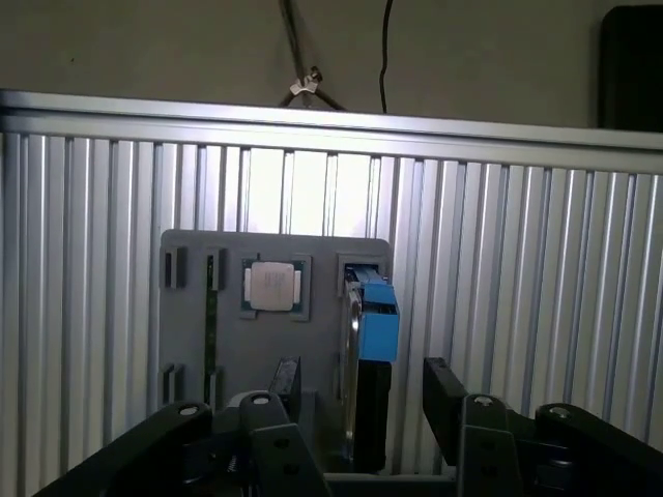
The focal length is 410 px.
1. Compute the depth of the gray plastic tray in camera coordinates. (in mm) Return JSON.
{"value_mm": 374}
